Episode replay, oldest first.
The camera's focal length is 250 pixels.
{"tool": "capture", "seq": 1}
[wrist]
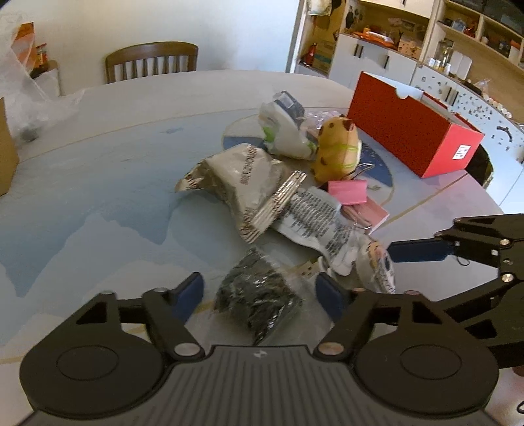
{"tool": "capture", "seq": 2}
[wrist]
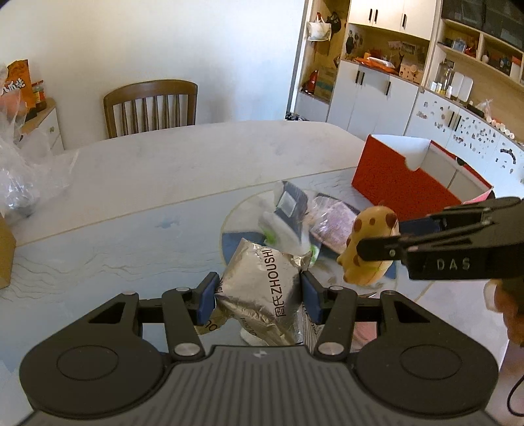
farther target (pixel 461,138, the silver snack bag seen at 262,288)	Pixel 461,138
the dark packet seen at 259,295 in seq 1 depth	13.4 centimetres
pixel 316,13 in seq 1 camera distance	220.1 centimetres
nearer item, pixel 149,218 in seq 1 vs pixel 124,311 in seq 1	Pixel 124,311 in seq 1
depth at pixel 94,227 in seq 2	28.7 centimetres
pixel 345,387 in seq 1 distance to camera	4.4 centimetres
